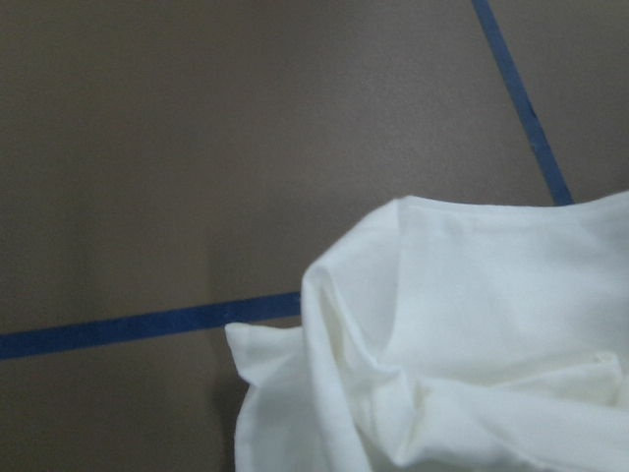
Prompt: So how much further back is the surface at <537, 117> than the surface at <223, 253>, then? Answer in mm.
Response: 37

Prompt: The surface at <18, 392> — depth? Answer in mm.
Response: 175

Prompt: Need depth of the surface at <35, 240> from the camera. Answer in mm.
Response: 198

